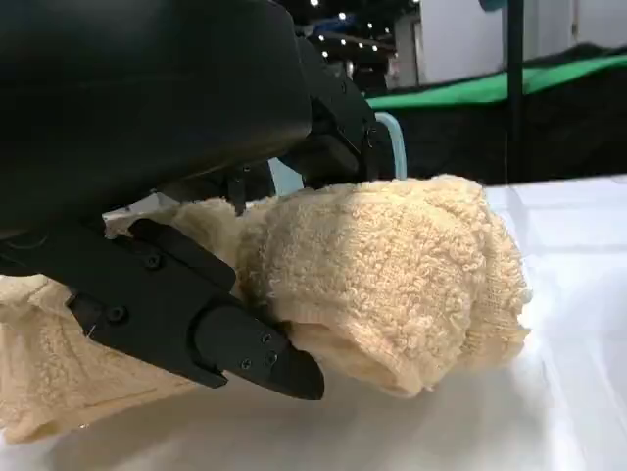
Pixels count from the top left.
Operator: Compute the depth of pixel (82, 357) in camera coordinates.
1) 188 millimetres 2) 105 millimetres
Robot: 2
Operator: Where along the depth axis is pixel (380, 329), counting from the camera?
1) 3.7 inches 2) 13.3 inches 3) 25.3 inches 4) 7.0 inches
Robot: 1
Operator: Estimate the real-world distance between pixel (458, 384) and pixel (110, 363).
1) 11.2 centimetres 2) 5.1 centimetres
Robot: 1
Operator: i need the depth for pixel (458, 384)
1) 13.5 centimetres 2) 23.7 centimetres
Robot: 1
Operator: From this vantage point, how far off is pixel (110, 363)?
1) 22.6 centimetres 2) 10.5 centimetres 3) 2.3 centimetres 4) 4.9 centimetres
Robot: 2
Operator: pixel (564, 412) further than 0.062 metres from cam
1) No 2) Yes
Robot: 2
